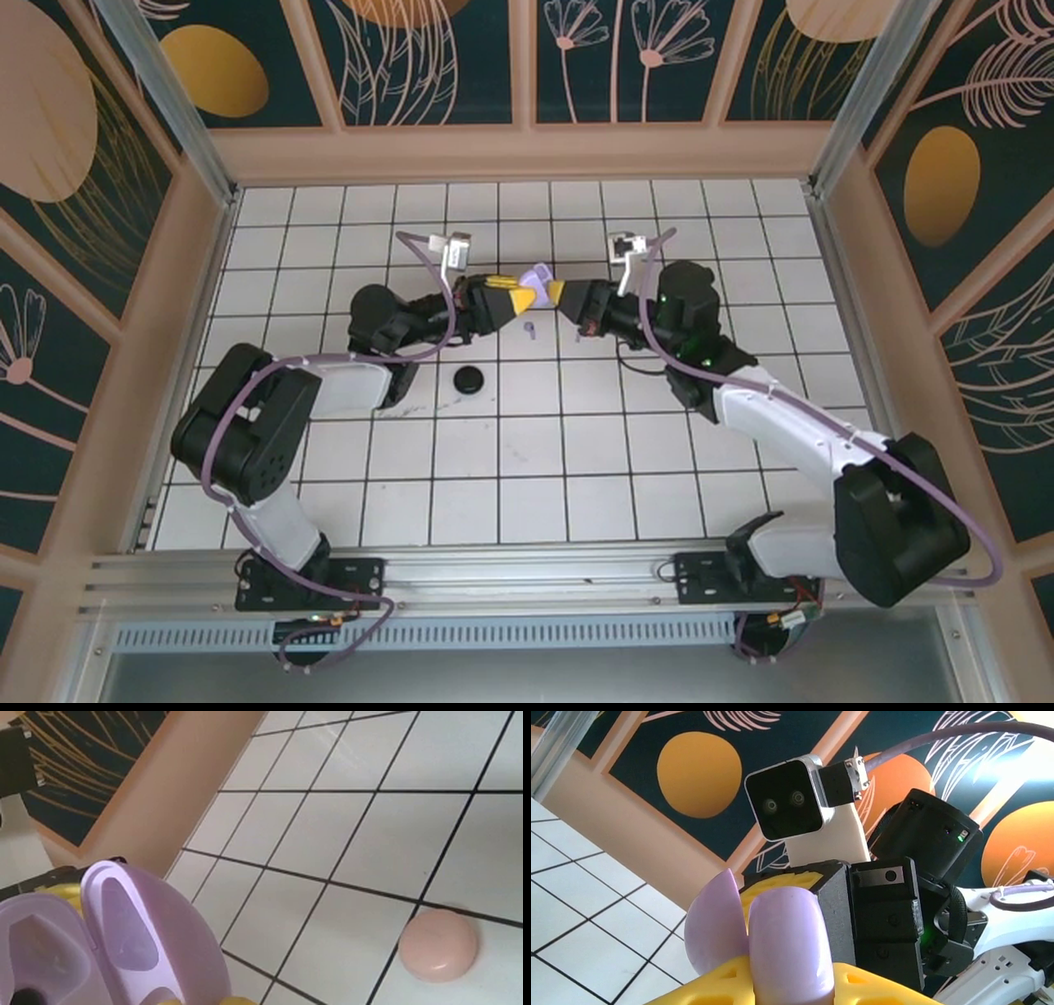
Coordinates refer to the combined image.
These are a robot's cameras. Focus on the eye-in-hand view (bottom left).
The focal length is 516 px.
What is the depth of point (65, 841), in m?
0.734
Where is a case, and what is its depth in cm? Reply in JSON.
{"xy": [52, 972], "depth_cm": 10.3}
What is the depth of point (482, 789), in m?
0.395
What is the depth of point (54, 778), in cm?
72.0
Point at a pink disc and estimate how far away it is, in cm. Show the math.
Pixel: (440, 945)
Edges: (439, 909), (439, 982)
Size in pixels = 982 - 909 = 73 px
Actual size ≈ 4.8 cm
Depth = focal length · actual size / size in pixels = 516 · 4.8 / 73 = 33.9 cm
